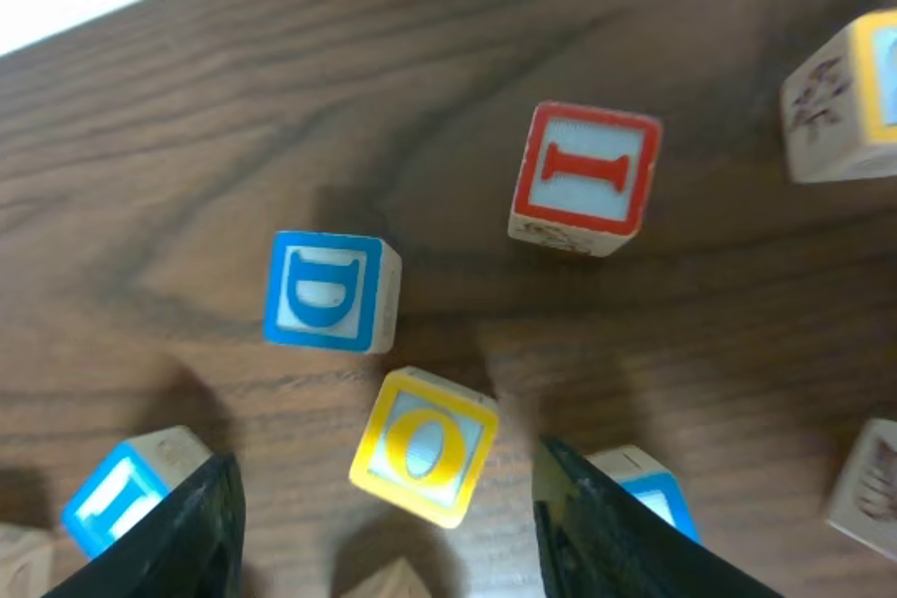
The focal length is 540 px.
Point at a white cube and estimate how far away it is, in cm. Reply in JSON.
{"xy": [846, 92], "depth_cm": 12.2}
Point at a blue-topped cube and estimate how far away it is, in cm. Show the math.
Position in the image: (336, 271)
Edges: (327, 347), (339, 235)
Apparent size = √((339 − 327)² + (347 − 235)²) = 113 px
True size ≈ 2.9 cm
Depth = focal length × true size ÷ apparent size = 540 × 2.9 ÷ 113 = 13.9 cm
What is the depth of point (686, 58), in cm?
15.5
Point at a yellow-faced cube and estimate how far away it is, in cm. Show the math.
Position in the image: (432, 424)
Edges: (367, 423), (482, 467)
Apparent size = √((482 − 367)² + (467 − 423)²) = 123 px
True size ≈ 3.0 cm
Depth = focal length × true size ÷ apparent size = 540 × 3.0 ÷ 123 = 13.2 cm
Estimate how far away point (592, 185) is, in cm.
12.9
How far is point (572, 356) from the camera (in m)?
0.155
